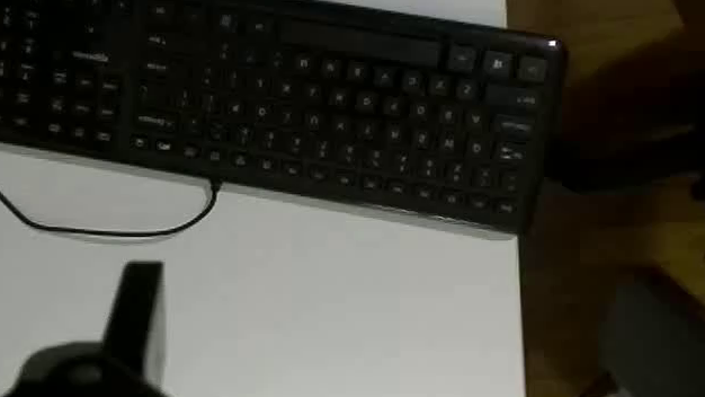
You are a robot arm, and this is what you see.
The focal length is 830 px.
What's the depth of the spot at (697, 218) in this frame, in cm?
139.0cm
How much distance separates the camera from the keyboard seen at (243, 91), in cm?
58.8cm
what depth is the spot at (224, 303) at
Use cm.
64.6cm
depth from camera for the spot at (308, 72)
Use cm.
58.5cm
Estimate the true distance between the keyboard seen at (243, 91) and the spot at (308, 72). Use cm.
4.8cm
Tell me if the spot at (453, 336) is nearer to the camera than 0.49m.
no
